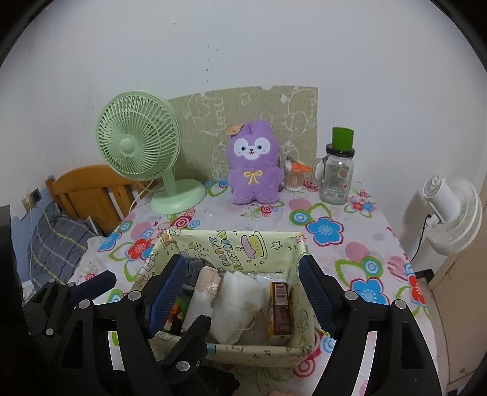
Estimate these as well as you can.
the purple plush at (x=253, y=164) measured width	12.4 cm
the brown box at (x=279, y=308) depth	18.9 cm
range to the purple plush at (x=253, y=164)	43.7 cm
distance the purple plush at (x=253, y=164) to the yellow fabric basket at (x=244, y=350)	38.6 cm
